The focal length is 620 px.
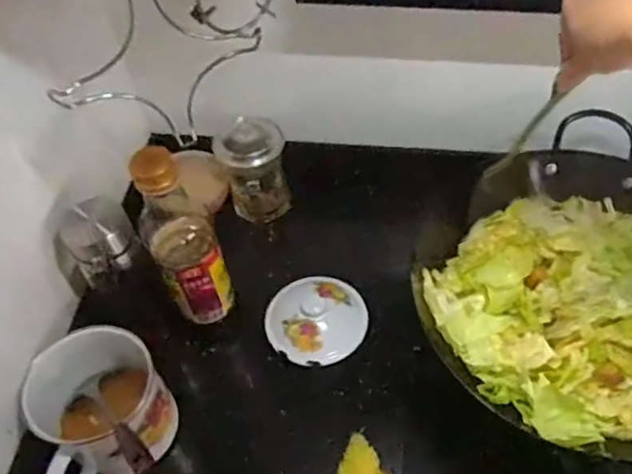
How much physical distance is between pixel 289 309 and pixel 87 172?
26.6 centimetres

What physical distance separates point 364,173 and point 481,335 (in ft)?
1.079

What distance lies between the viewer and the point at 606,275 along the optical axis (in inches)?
25.42

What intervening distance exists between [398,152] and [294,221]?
0.551ft

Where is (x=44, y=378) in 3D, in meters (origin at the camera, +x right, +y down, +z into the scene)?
(-0.259, 0.138, 0.615)

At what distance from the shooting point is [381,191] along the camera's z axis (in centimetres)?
84.8

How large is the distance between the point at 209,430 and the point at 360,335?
221 mm

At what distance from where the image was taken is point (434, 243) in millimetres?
851

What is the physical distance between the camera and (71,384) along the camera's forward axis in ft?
2.137

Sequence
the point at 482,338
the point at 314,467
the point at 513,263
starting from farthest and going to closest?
the point at 314,467, the point at 513,263, the point at 482,338

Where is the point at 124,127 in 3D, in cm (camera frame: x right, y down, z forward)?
(-20.7, -11.8, 71.5)

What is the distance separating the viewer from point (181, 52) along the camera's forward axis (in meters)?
0.707

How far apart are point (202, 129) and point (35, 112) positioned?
0.227 meters

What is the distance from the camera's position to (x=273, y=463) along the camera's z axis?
78.9 cm

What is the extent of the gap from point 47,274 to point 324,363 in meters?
0.309

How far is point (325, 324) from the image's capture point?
73.4 cm

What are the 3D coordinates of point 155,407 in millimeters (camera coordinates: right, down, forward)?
(-161, 174, 636)

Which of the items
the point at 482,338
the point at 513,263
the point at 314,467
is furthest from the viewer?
the point at 314,467

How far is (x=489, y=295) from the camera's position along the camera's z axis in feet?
2.042

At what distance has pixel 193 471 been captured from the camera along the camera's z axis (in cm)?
73.5

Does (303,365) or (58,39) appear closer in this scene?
(58,39)

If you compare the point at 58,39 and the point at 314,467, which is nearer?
the point at 58,39

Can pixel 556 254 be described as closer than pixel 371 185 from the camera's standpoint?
Yes
